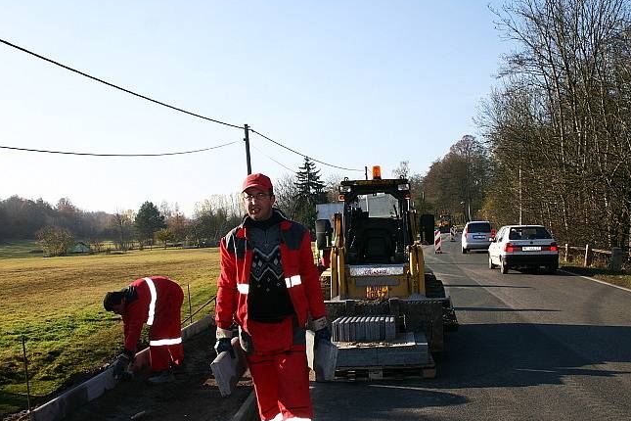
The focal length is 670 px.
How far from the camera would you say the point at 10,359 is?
35.7 ft

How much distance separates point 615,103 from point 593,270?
252 inches

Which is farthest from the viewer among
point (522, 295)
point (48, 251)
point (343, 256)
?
point (48, 251)

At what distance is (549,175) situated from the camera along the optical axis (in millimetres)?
32684

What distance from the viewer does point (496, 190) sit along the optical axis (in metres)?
52.5

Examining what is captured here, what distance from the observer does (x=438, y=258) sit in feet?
111

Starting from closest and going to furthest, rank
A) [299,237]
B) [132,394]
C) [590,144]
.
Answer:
[299,237], [132,394], [590,144]

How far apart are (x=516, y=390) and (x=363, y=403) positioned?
175 centimetres

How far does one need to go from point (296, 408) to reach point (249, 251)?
1.16m

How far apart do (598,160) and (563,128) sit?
19.6 feet

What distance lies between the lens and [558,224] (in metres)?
35.1

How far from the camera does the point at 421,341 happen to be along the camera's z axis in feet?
28.5

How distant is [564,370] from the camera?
8.37 m

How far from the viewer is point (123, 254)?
261 ft

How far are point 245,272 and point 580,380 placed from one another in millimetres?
4913

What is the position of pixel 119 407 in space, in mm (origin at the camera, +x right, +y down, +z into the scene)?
(-2162, 2180, 7431)

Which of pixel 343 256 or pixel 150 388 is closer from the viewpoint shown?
pixel 150 388

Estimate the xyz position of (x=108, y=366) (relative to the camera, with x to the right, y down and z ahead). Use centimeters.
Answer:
(-287, 216, 932)

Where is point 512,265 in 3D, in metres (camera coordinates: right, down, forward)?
(6.75, 1.90, 22.96)

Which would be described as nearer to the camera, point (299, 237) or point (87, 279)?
point (299, 237)

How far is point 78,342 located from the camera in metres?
12.9

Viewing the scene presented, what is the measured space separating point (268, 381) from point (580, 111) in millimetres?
29146

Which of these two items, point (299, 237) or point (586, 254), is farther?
point (586, 254)
